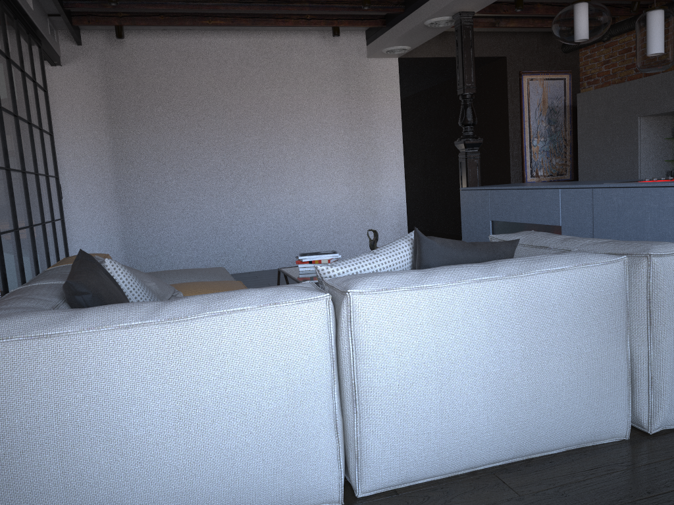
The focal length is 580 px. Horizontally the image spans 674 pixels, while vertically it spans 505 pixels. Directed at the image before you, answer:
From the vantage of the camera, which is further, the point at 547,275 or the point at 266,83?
the point at 266,83

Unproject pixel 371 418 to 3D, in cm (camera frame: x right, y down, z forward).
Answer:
(10, 49, 175)

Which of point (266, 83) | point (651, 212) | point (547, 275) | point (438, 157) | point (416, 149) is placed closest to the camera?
point (547, 275)

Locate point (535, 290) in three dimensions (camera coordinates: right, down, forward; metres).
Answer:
(0.64, 0.11, 1.88)

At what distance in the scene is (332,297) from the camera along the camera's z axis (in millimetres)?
1838

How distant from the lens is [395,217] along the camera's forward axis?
730 centimetres

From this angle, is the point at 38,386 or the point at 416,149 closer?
the point at 38,386

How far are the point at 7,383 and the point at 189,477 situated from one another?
52cm

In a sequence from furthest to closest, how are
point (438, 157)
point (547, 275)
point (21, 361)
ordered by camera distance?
point (438, 157) > point (547, 275) > point (21, 361)

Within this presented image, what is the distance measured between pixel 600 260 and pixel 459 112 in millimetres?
7256

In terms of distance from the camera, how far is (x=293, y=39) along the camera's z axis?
6.72 meters

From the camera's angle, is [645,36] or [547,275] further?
[645,36]

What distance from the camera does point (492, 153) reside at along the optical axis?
8.08 meters

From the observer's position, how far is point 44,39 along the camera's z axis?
5235 millimetres

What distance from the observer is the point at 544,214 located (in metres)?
4.05

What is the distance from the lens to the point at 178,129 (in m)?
6.46

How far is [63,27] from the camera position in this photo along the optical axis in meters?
5.94

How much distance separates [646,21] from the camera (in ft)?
10.5

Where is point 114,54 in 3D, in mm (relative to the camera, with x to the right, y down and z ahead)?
(-2360, -2142, 6202)

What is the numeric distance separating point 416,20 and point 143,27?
9.37 feet

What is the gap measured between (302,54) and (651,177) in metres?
4.07

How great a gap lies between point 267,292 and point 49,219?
3.68 meters

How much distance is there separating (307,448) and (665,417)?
1.29 m
